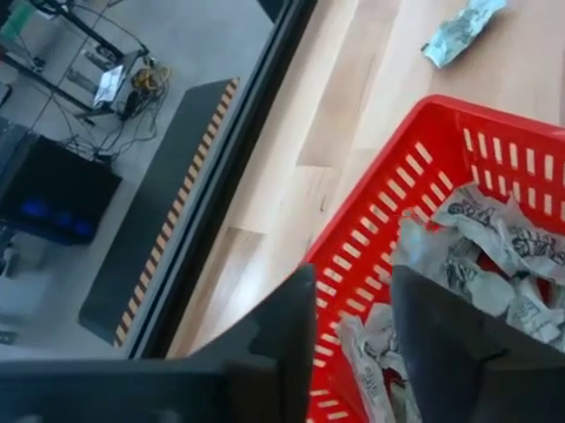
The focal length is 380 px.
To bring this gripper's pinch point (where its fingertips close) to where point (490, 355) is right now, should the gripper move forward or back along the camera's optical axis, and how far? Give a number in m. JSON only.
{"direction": "back", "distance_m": 0.052}

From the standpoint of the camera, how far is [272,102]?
329 millimetres

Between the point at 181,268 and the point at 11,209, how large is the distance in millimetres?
2180

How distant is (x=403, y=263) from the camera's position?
6.77 inches

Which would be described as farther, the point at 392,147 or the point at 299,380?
the point at 392,147

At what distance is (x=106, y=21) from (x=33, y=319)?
2.68m

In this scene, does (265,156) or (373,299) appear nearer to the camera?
(373,299)

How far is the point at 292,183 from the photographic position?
27.3 cm

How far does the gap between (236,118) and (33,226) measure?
7.182 ft

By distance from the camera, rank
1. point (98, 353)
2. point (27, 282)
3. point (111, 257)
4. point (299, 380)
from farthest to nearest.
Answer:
1. point (27, 282)
2. point (111, 257)
3. point (98, 353)
4. point (299, 380)

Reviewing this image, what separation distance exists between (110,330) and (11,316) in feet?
3.78

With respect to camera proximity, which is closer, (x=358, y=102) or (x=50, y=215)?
(x=358, y=102)

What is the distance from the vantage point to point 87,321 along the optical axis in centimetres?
194.8

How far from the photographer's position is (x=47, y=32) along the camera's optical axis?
3.55m

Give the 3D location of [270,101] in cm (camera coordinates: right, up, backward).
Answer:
(-1.0, 9.4, -32.8)

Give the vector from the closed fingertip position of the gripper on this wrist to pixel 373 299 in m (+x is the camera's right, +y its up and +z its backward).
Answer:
(0.025, -0.024, -0.080)

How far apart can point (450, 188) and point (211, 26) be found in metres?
2.73

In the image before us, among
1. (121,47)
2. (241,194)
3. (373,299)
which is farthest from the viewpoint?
(121,47)

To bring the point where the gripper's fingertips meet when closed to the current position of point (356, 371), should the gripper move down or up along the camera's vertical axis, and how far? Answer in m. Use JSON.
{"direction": "down", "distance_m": 0.048}

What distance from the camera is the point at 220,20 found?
2.54m

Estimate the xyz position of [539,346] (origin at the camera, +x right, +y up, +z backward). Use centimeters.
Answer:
(4.2, -2.2, -5.8)

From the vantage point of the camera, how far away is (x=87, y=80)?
2977mm

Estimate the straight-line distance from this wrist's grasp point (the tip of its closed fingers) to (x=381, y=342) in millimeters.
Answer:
62

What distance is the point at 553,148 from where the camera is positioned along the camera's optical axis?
0.12 metres

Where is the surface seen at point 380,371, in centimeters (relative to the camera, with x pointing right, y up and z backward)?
(4.0, -6.6, -15.2)

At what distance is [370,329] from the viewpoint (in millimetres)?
163
